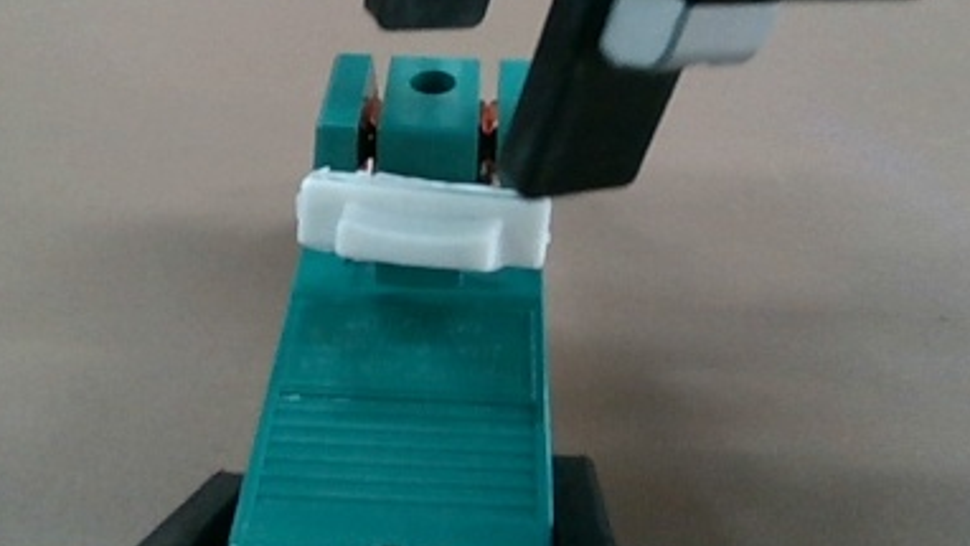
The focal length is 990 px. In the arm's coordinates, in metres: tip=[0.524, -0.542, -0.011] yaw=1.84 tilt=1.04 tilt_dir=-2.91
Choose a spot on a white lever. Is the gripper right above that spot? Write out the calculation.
White lever: pixel (422, 224)
Where the gripper would land: (398, 512)
Offset right in the image ~ 0.003 m
Offset up in the image ~ 0.011 m
Image right, in the arm's axes = (cos(yaw), sin(yaw)) = (cos(1.84), sin(1.84)) = (-0.266, 0.964)
Image up, in the arm's axes = (-sin(yaw), cos(yaw)) = (-0.964, -0.266)
Move = offset right * image right + offset up * image up = 0.003 * (-0.266, 0.964) + 0.011 * (-0.964, -0.266) = (-0.011, 0.000) m
Target = tip + move = (0.524, -0.542) + (-0.011, 0.000) = (0.513, -0.542) m
Distance to move = sqrt((-0.011)**2 + 0.000**2) = 0.011 m
Lined up (within 0.02 m)? 0.011 < 0.02, so yes
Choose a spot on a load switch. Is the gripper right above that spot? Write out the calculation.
Load switch: pixel (405, 410)
Where the gripper would land: (398, 512)
Offset right in the image ~ 0.002 m
Offset up in the image ~ -0.006 m (measured in the arm's xy plane; from this camera angle, the point appears above the landing spot)
Image right, in the arm's axes = (cos(yaw), sin(yaw)) = (cos(1.84), sin(1.84)) = (-0.266, 0.964)
Image up, in the arm's axes = (-sin(yaw), cos(yaw)) = (-0.964, -0.266)
Move = offset right * image right + offset up * image up = 0.002 * (-0.266, 0.964) + (-0.006) * (-0.964, -0.266) = (0.005, 0.004) m
Target = tip + move = (0.524, -0.542) + (0.005, 0.004) = (0.529, -0.538) m
Distance to move = sqrt(0.005**2 + 0.004**2) = 0.006 m
Lined up (within 0.02 m)? 0.006 < 0.02, so yes
